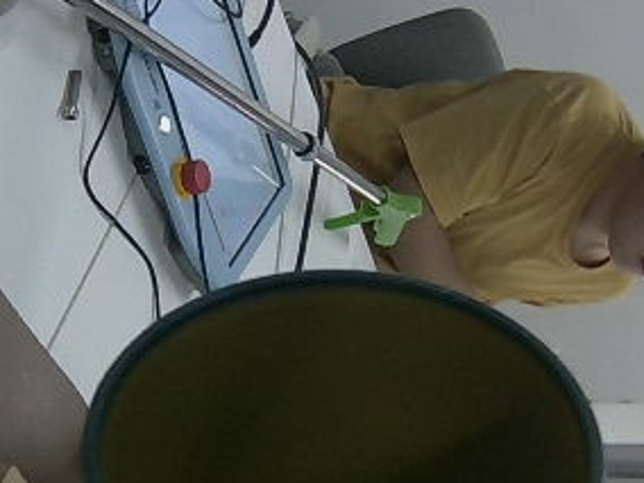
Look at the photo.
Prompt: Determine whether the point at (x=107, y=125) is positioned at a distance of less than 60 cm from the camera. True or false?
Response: False.

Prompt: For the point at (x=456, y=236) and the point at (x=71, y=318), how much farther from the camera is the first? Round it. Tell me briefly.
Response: About 82 cm further away.

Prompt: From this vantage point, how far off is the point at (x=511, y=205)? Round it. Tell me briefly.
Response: 155 cm or so.

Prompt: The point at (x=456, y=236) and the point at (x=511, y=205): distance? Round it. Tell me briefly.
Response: Best guess: 9 cm.

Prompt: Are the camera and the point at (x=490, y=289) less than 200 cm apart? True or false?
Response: True.

